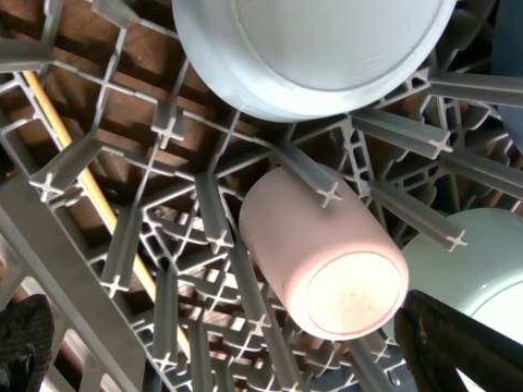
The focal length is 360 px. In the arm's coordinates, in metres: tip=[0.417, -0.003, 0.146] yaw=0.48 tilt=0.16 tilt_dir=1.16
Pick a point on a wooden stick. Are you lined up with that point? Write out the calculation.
Wooden stick: at (95, 192)
Going straight down, the gripper lands at: (193, 183)
Gap right in the picture ≈ -0.062 m
Gap up in the picture ≈ -0.006 m
Picture right, in the arm's axes = (cos(yaw), sin(yaw)) = (cos(0.48), sin(0.48)) = (0.887, 0.462)
Picture up, in the arm's axes = (-sin(yaw), cos(yaw)) = (-0.462, 0.887)
Move = gap right × picture right + gap up × picture up = -0.062 × (0.887, 0.462) + (-0.006) × (-0.462, 0.887) = (-0.052, -0.034) m
New position = tip + move = (0.417, -0.003) + (-0.052, -0.034) = (0.365, -0.037) m
Length of the move = √((-0.052)² + (-0.034)²) = 0.062 m
Lined up (within 0.02 m)? 0.062 ≥ 0.02, so no
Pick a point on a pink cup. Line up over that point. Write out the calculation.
Pink cup: at (327, 256)
Going straight down, the gripper lands at: (193, 183)
Gap right in the picture ≈ 0.053 m
Gap up in the picture ≈ -0.009 m
Picture right, in the arm's axes = (cos(yaw), sin(yaw)) = (cos(0.48), sin(0.48)) = (0.887, 0.462)
Picture up, in the arm's axes = (-sin(yaw), cos(yaw)) = (-0.462, 0.887)
Move = gap right × picture right + gap up × picture up = 0.053 × (0.887, 0.462) + (-0.009) × (-0.462, 0.887) = (0.051, 0.017) m
New position = tip + move = (0.417, -0.003) + (0.051, 0.017) = (0.468, 0.014) m
Length of the move = √(0.051² + 0.017²) = 0.054 m
Lined up before the move (within 0.02 m)? 0.054 ≥ 0.02, so no
